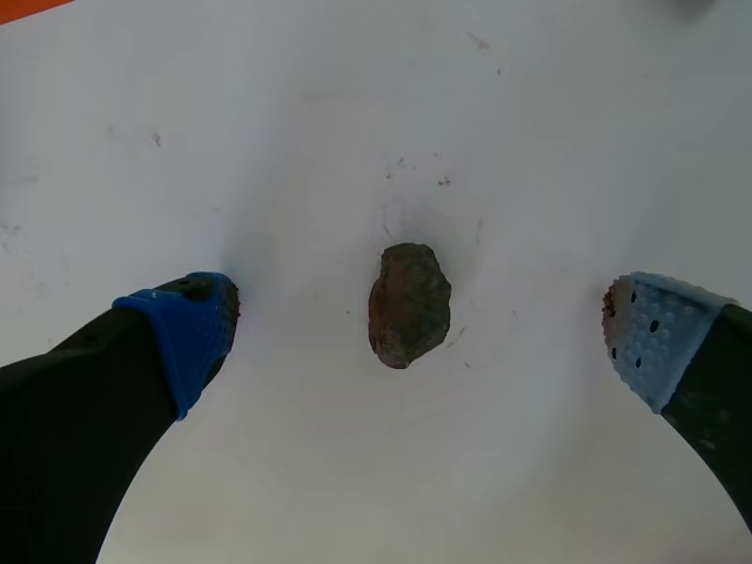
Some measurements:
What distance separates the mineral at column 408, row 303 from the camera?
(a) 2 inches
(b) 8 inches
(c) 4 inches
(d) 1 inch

c

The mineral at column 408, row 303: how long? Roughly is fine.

1 inch

